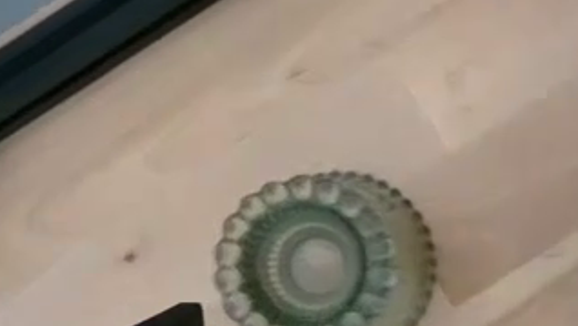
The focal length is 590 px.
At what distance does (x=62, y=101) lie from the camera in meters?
0.240

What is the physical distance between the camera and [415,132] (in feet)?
0.707

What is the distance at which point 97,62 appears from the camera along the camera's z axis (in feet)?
0.760

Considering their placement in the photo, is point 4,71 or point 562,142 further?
point 4,71

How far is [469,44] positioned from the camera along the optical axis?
21.8 centimetres

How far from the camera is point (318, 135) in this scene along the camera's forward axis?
0.726 ft

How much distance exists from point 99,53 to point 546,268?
0.180 meters

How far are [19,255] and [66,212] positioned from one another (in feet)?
0.082

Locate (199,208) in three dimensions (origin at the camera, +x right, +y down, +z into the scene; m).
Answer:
(-0.033, 0.018, 0.224)

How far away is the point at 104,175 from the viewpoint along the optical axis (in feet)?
0.764

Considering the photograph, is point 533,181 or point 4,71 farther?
point 4,71

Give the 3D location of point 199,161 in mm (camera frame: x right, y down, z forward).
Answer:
(-33, 0, 227)

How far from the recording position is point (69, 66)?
22.8 centimetres

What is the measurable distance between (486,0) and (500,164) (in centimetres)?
6.2

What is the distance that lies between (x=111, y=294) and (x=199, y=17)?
0.111 meters

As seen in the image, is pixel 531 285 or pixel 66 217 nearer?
pixel 531 285

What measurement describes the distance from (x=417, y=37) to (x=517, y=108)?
4.5cm

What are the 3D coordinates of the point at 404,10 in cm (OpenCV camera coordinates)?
(4.4, -5.7, 22.4)

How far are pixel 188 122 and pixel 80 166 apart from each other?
1.78 inches

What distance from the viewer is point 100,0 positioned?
22.6 cm

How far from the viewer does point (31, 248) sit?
23.3 cm
